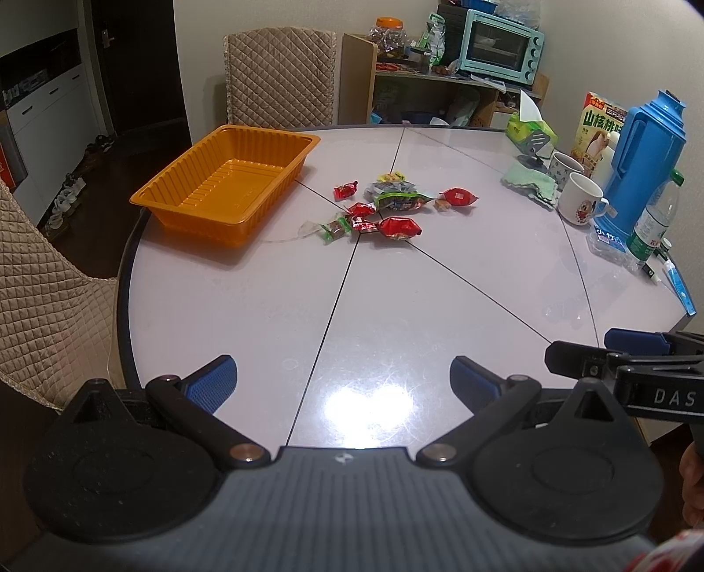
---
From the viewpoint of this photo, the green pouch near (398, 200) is 493 millimetres away.
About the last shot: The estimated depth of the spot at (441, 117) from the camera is 1461 millimetres.
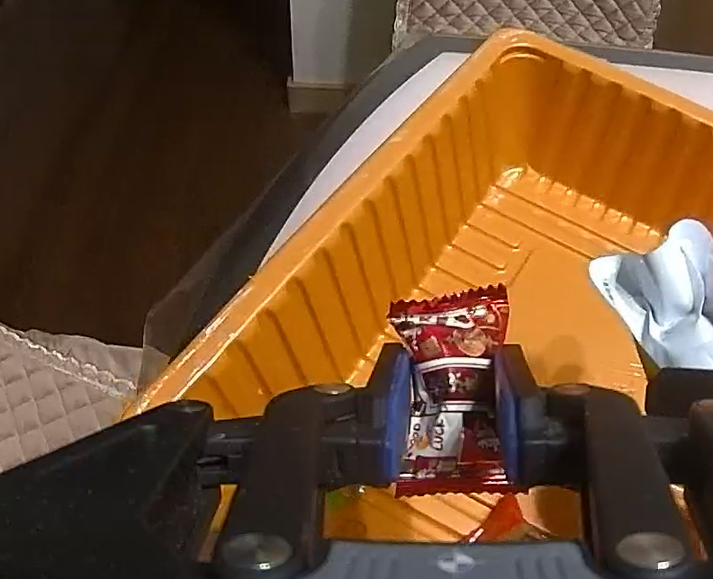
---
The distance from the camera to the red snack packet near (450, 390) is 150 millimetres.
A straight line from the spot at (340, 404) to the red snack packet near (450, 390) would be 47 millimetres long.
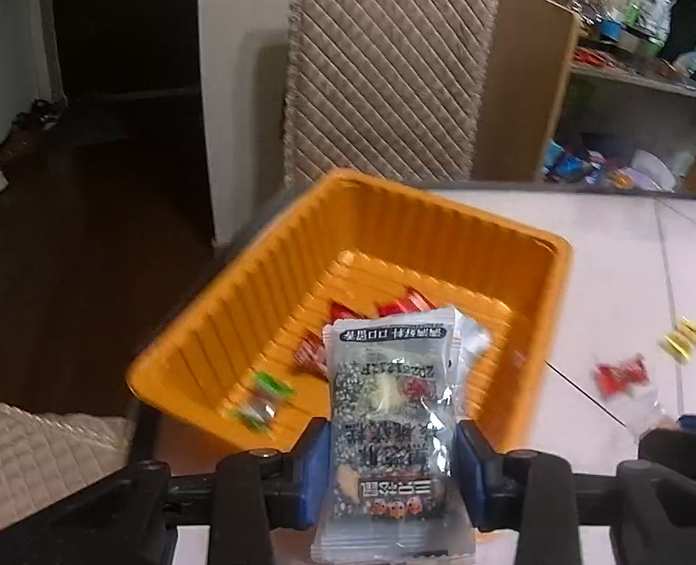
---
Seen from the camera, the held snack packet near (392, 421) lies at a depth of 146 millimetres.
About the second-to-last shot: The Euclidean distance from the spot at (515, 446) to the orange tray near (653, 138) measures 246 millimetres.
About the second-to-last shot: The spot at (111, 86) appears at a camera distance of 1560 millimetres.
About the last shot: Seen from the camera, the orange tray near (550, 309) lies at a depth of 336 millimetres.
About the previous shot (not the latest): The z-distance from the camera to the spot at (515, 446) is 104 millimetres.
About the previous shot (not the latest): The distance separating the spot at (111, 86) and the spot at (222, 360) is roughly 1556 millimetres.
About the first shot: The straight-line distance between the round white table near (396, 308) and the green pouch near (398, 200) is 187 millimetres.
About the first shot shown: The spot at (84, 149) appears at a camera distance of 1972 millimetres.
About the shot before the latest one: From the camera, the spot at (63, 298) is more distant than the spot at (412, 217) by 928 millimetres.
